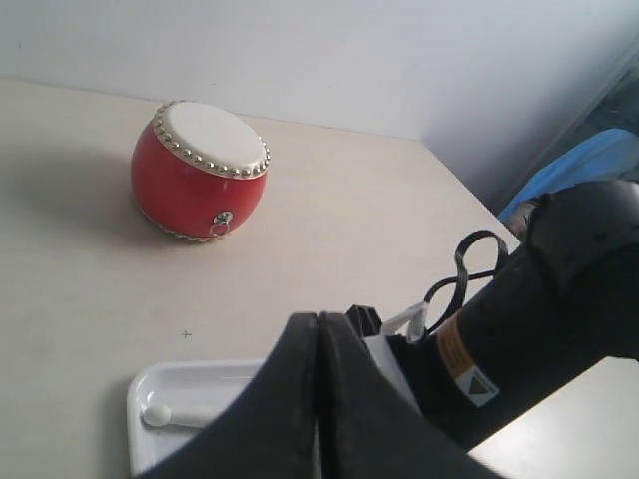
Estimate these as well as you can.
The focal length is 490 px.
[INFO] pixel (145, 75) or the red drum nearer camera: the red drum
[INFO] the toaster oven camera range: not in view
